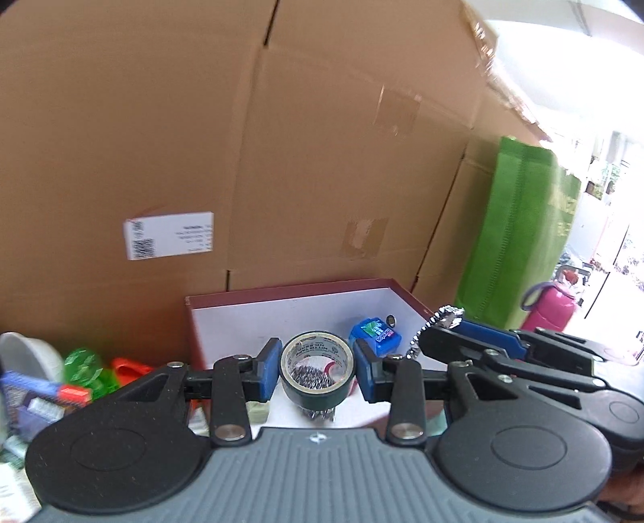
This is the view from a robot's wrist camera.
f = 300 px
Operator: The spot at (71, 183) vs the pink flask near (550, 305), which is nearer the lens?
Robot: the spot at (71, 183)
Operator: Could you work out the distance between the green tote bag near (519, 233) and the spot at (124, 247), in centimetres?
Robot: 49.7 cm
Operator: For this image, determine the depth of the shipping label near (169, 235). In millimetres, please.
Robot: 232 mm
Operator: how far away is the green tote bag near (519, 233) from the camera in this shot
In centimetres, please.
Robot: 37.4 cm
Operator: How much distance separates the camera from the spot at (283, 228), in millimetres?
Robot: 294 mm
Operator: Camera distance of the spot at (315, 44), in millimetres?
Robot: 196 mm
